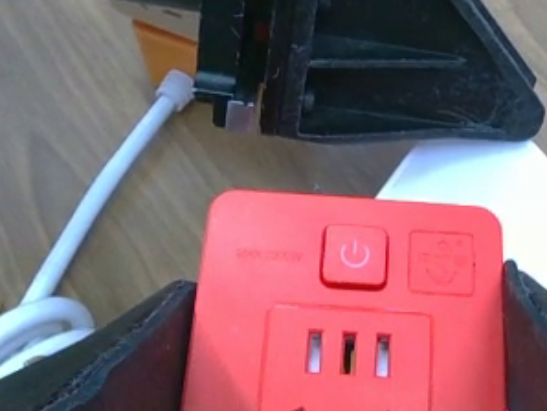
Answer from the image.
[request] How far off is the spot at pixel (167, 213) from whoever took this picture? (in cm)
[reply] 28.4
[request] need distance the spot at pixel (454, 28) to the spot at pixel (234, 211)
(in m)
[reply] 0.089
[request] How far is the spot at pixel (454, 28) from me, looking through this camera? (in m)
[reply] 0.192
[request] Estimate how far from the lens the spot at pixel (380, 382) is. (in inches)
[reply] 5.2
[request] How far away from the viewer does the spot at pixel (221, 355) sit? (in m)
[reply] 0.135
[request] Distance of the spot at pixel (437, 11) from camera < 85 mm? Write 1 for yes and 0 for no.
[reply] 0
